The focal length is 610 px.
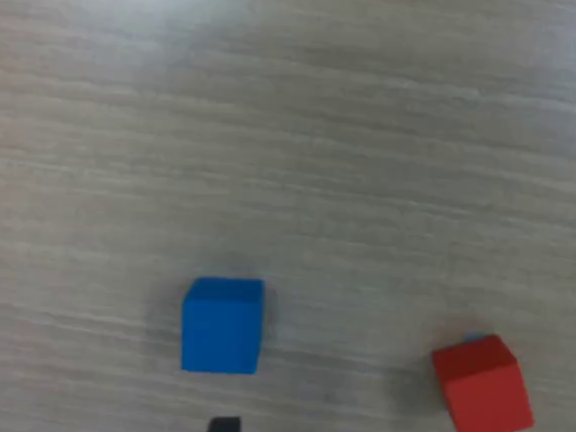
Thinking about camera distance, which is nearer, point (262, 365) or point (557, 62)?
point (557, 62)

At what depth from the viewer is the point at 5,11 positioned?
0.210 metres

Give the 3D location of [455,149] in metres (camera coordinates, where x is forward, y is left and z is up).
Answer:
(0.216, -0.059, 0.023)

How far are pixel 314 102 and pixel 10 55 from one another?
0.105 metres

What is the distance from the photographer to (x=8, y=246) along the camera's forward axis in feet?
0.744

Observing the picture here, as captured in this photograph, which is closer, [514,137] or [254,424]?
[514,137]

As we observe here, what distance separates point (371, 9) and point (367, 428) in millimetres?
154

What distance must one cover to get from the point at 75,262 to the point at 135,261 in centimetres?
2.2

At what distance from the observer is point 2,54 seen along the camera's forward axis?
21.3 cm

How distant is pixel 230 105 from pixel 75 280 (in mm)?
87

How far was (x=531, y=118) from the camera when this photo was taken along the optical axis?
213 mm

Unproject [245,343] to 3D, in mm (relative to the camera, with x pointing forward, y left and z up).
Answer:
(204, 14, -42)

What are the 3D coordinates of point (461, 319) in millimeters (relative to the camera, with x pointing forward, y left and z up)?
(228, -64, -38)

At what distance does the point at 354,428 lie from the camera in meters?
0.238

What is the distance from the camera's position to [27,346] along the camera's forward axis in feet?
0.768

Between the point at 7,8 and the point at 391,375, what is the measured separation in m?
0.188

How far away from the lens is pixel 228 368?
20.6cm

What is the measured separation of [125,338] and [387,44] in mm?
143

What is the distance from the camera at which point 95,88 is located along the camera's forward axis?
21.5 centimetres

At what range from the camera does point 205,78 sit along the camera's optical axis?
0.699ft
